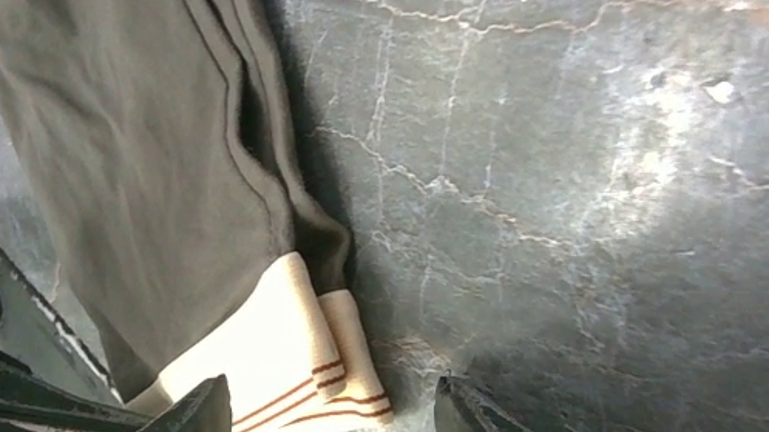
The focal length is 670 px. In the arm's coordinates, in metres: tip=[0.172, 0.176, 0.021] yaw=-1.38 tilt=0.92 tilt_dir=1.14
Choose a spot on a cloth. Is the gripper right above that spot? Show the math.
Cloth: pixel (116, 28)
Spot straight below the gripper: (399, 360)
Error right in the picture ~ -0.106 m
Error up in the picture ~ 0.074 m
Picture right, in the arm's axes = (cos(yaw), sin(yaw)) = (cos(-1.38), sin(-1.38)) = (0.190, -0.982)
Picture up, in the arm's axes = (-sin(yaw), cos(yaw)) = (0.982, 0.190)
Move = error right * picture right + error up * picture up = -0.106 * (0.190, -0.982) + 0.074 * (0.982, 0.190) = (0.053, 0.118) m
Goal = tip + move = (0.172, 0.176) + (0.053, 0.118) = (0.225, 0.294) m
Length of the move = sqrt(0.053**2 + 0.118**2) = 0.129 m
Lined up (within 0.02 m)? 0.129 >= 0.02, so no
